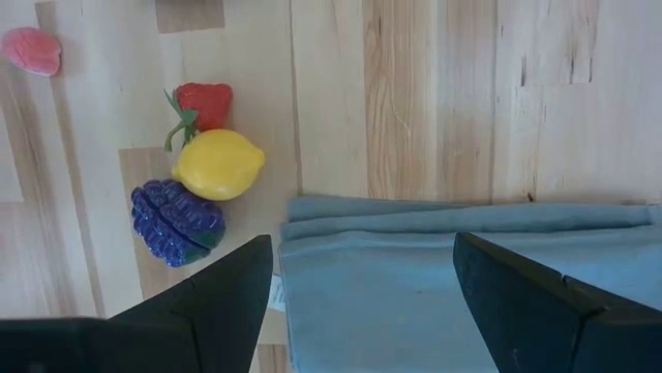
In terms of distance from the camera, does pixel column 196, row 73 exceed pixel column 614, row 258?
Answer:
yes
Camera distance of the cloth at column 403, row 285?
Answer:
approx. 0.218 metres
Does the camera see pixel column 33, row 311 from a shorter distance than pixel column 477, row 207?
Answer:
no
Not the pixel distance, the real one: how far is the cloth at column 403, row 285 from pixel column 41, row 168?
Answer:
approx. 0.278 metres
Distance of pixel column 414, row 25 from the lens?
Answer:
approx. 0.200 metres
